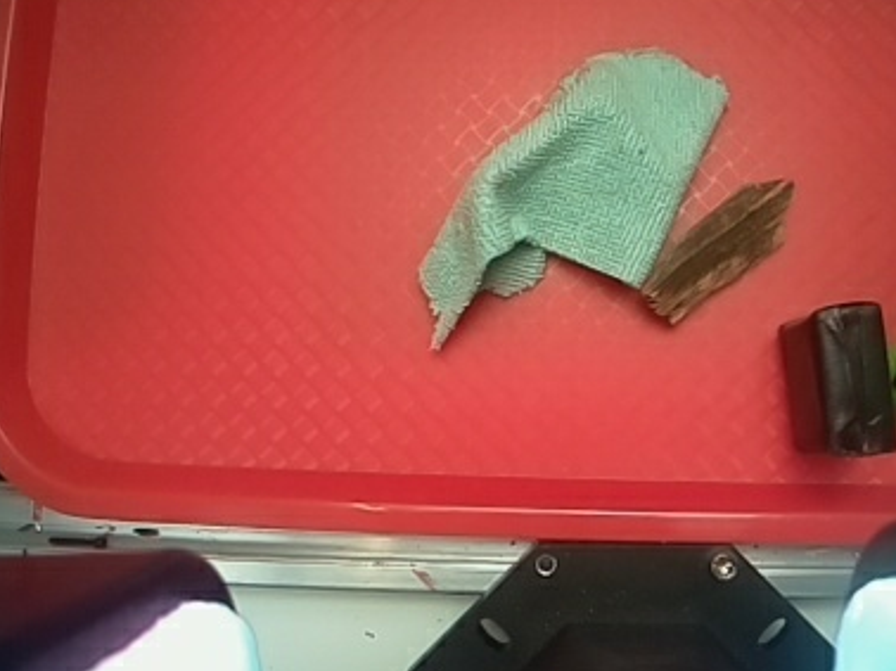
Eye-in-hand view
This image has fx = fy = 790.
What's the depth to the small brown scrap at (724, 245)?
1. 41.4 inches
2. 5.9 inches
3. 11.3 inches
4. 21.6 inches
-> 3
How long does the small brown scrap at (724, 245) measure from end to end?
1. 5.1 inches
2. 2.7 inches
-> 2
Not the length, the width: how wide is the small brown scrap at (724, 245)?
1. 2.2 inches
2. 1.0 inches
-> 2
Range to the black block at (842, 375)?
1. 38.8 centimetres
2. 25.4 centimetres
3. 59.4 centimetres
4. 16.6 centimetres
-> 2
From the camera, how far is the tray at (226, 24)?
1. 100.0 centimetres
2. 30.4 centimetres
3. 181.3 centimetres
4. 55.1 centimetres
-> 2
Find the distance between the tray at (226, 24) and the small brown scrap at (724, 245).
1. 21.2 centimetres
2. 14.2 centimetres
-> 1
